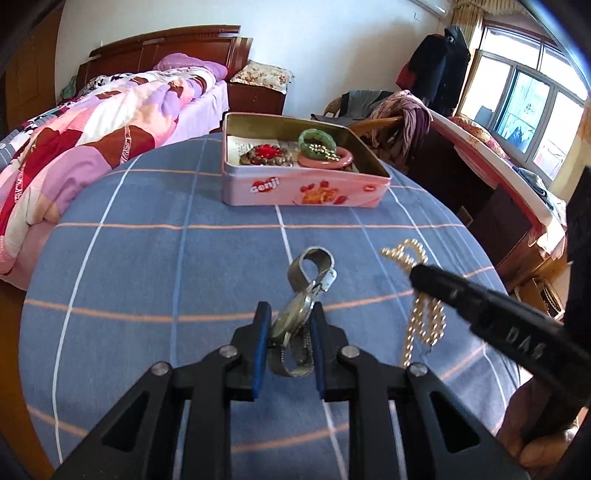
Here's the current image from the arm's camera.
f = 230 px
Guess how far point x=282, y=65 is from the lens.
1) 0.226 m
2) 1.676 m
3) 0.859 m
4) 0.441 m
2) 1.676 m
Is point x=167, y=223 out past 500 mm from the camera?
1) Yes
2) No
2) No
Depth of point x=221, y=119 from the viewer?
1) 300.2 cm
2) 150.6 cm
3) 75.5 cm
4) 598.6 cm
2) 150.6 cm
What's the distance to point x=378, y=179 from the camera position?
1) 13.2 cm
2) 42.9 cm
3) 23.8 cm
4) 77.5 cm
3) 23.8 cm
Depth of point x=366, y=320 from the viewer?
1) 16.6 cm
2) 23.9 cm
1) 16.6 cm
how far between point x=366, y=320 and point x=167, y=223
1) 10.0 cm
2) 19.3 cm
2) 19.3 cm
